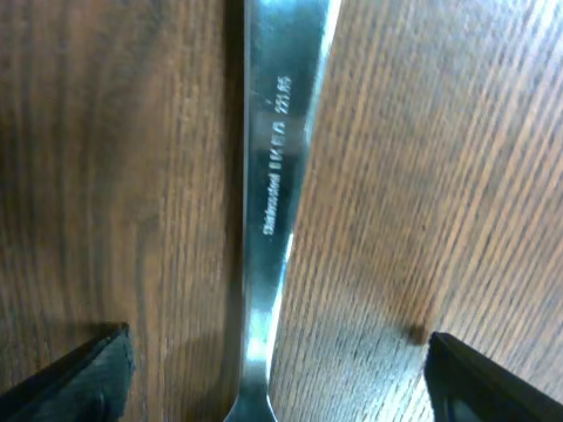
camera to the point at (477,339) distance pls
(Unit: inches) I'd say 4 inches.
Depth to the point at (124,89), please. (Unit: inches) Approximately 3 inches.
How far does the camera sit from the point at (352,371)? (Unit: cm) 10 centimeters or so.
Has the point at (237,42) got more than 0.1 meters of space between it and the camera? No.
